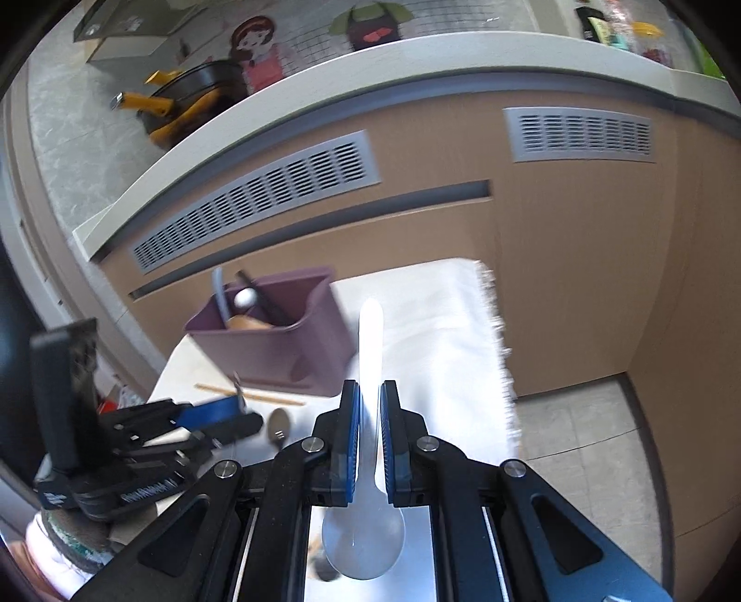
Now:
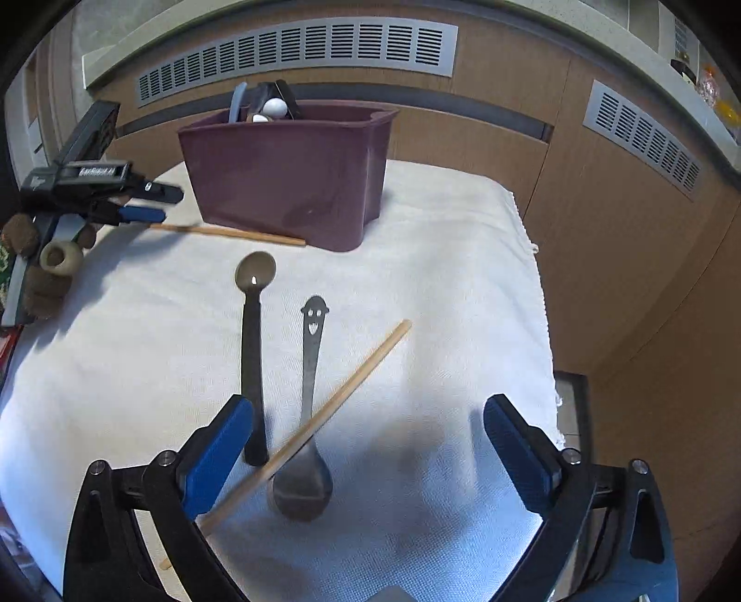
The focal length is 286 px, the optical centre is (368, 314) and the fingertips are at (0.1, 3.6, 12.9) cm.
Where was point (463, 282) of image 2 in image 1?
[429, 404]
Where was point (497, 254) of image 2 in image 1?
[456, 361]
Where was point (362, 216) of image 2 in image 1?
[338, 364]
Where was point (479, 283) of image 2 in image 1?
[442, 402]
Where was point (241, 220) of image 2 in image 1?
[258, 384]
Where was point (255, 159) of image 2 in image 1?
[247, 351]
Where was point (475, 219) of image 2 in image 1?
[435, 327]
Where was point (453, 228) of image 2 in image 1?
[417, 344]
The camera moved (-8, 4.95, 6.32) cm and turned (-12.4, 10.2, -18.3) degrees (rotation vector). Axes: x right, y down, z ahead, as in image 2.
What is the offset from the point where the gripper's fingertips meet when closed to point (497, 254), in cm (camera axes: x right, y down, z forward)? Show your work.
In image 1: (456, 361)
Lens distortion: too large to triangulate
Depth ≈ 21.9 cm
Right of the camera ≈ 10.9 cm
Down from the camera ≈ -5.0 cm
From the fingertips = (right, down, depth) - fingertips = (10.9, -5.0, 21.9) - (0.1, 3.6, 12.9) = (10.8, -8.6, 9.0) cm
Would the fingertips close on that exact spot? no
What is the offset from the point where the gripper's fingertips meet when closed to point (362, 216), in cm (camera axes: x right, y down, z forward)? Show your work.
In image 1: (338, 364)
Lens distortion: small
With the camera's turn undone = (338, 364) rotated by (12.4, -10.2, 18.3) degrees = (281, 283)
Parallax in x = 281 - 362 = -81 px
Pixels from centre = 281 - 368 = -87 px
Depth = (focal length * move right - pixels from centre * move ahead) / parallax = (286 * (-8) - (-87) * 6.32) / (-81) = (-2288 - (-549.84)) / (-81) = -1738.16 / (-81) = 21.5 cm
Right of the camera ≈ -0.4 cm
Down from the camera ≈ -7.7 cm
From the fingertips = (right, down, depth) - fingertips = (-0.4, -7.7, 21.5) - (0.1, 3.6, 12.9) = (-0.5, -11.3, 8.6) cm
Would the fingertips close on that exact spot? no
